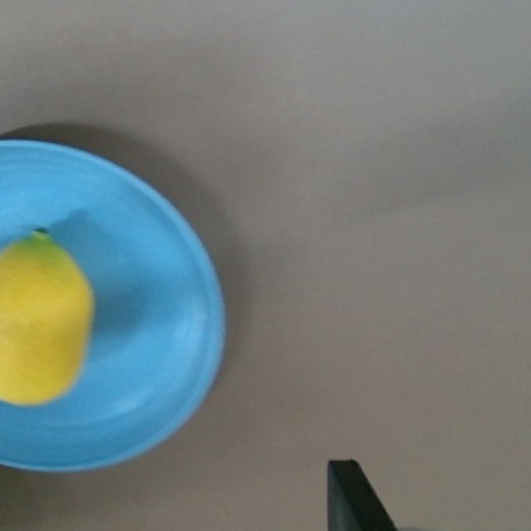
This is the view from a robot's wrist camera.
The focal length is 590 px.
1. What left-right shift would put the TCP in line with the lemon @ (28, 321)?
left by 65mm
